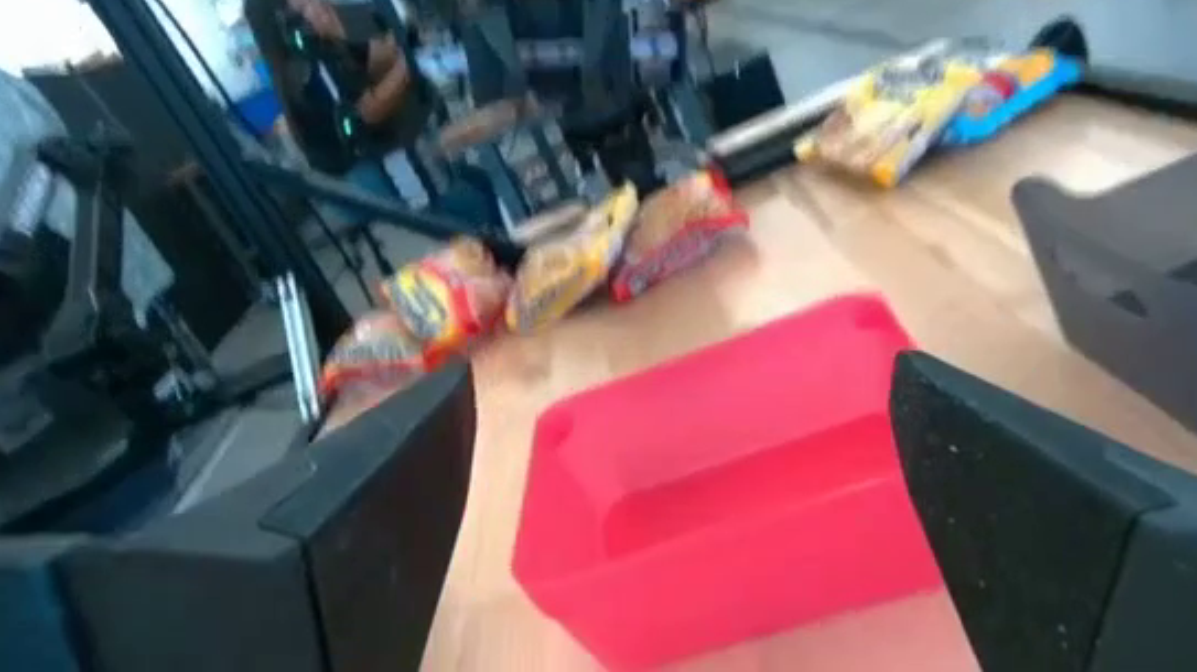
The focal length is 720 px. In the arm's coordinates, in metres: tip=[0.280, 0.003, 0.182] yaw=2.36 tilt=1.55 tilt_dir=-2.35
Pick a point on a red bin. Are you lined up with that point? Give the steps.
Red bin: at (730, 461)
Going straight down, the gripper lands: below the picture
Offset right in the picture ≈ -0.018 m
Offset up in the picture ≈ 0.221 m
Picture right, in the arm's axes = (cos(yaw), sin(yaw)) = (cos(2.36), sin(2.36)) = (-0.710, 0.704)
Picture up, in the arm's axes = (-sin(yaw), cos(yaw)) = (-0.704, -0.710)
Move = offset right × picture right + offset up × picture up = -0.018 × (-0.710, 0.704) + 0.221 × (-0.704, -0.710) = (-0.143, -0.170) m
Goal = tip + move = (0.280, 0.003) + (-0.143, -0.170) = (0.137, -0.167) m
Distance to move = √((-0.143)² + (-0.170)²) = 0.222 m
Lined up (within 0.02 m)? 0.222 ≥ 0.02, so no
